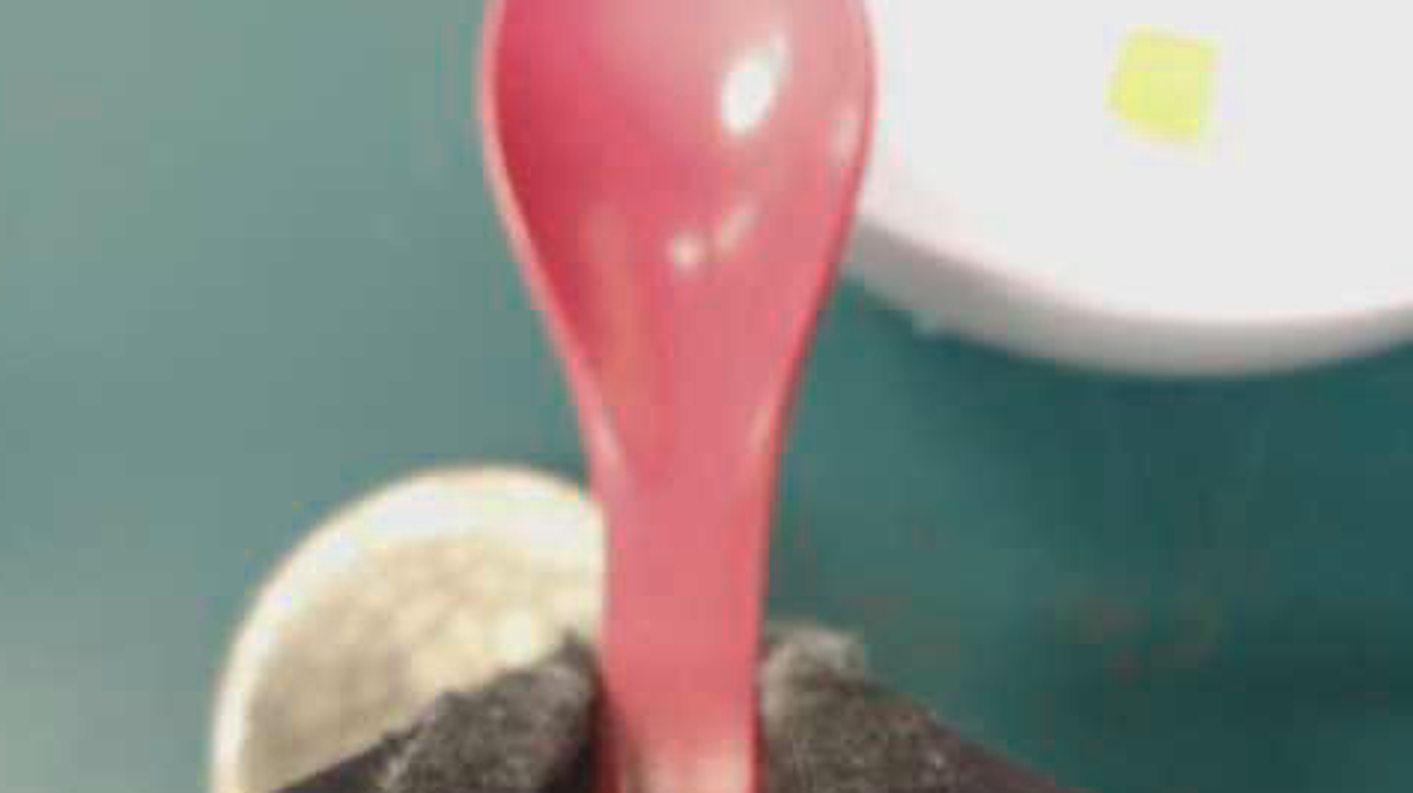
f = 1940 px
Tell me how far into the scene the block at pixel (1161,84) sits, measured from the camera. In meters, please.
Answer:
about 0.275 meters
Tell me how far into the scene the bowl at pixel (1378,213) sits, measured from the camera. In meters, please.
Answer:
about 0.270 meters
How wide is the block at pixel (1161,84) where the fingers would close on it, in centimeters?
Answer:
about 1.4 centimeters
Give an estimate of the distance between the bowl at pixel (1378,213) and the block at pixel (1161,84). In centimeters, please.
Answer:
about 3.5 centimeters
